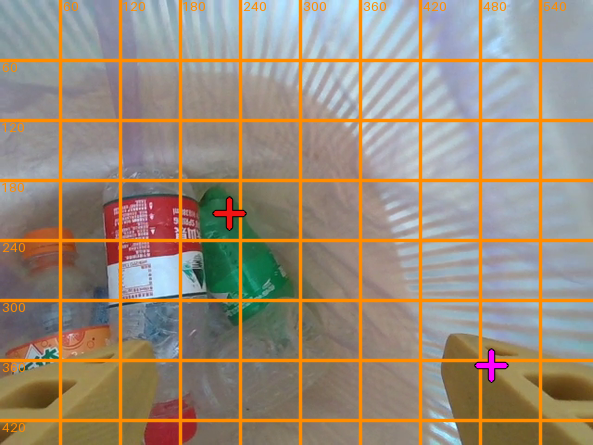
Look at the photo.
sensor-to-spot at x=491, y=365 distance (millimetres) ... 72
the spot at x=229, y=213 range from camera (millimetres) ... 302
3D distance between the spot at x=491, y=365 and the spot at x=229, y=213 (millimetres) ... 250
